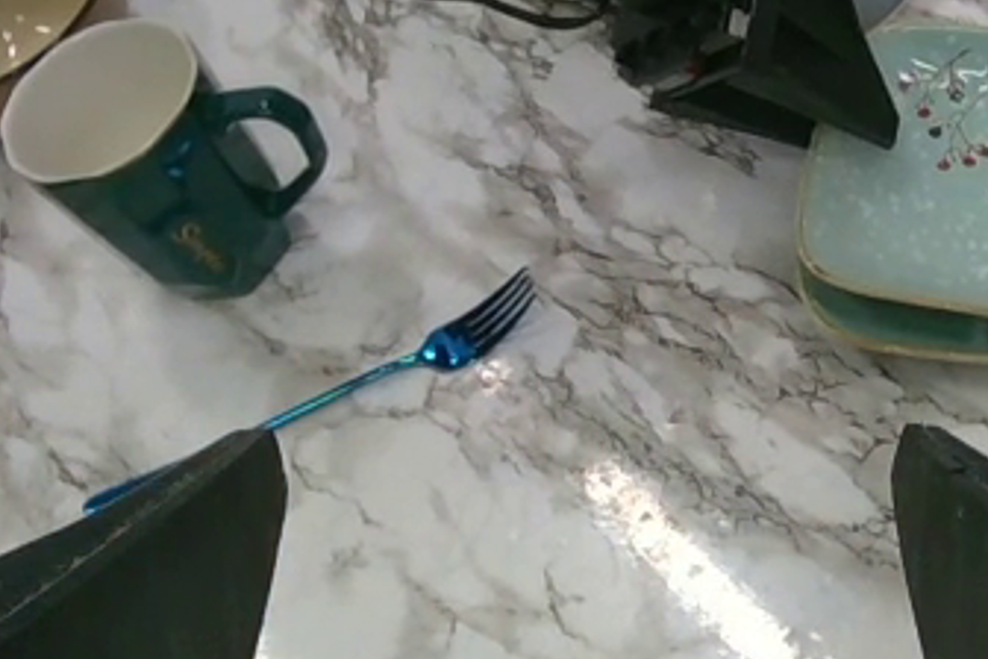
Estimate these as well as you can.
**If I add a logo on one half, which half keeps it off the dark mug, left or right?**
right

**If this photo were printed and then turned round through a half circle, which side would the dark mug be on, left or right?**
right

